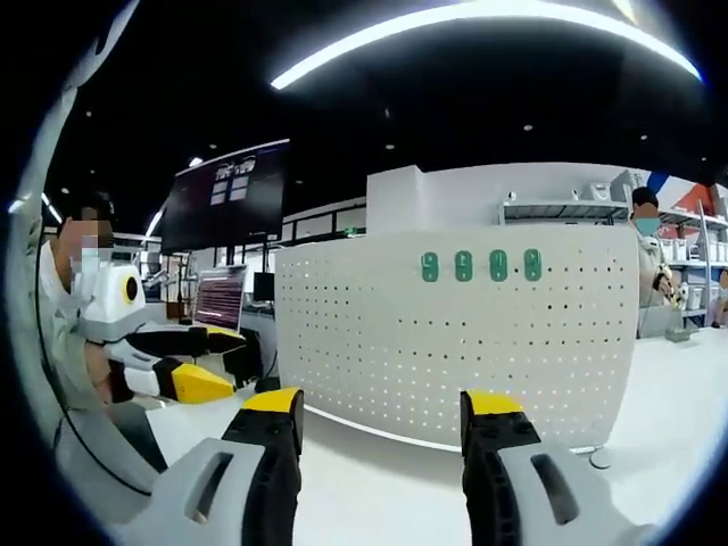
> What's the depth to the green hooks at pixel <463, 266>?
13 inches
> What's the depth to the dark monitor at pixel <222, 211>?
26 inches
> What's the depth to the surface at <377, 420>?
16 inches
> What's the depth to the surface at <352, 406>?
17 inches
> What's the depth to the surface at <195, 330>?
8 inches
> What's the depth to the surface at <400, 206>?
114 inches
